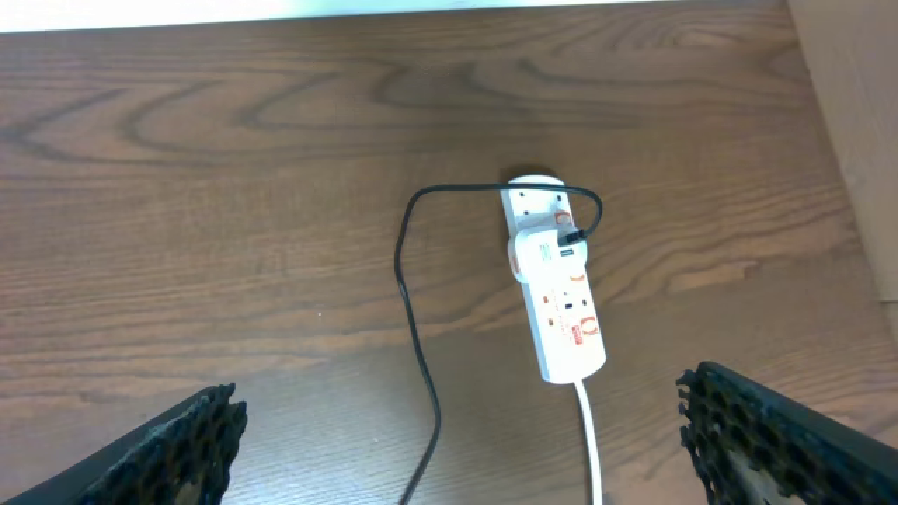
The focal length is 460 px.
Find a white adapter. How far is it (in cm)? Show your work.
Location: (547, 265)
Edge pixels: (537, 190), (570, 382)
Apparent span = √((570 - 537)² + (382 - 190)²) = 195 px
Real span ≈ 19.2 cm
Distance = focal length · real span / apparent span = 460 · 19.2 / 195 = 45.3 cm
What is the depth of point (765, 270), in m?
0.532
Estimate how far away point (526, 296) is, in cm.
46.1
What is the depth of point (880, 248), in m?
0.551
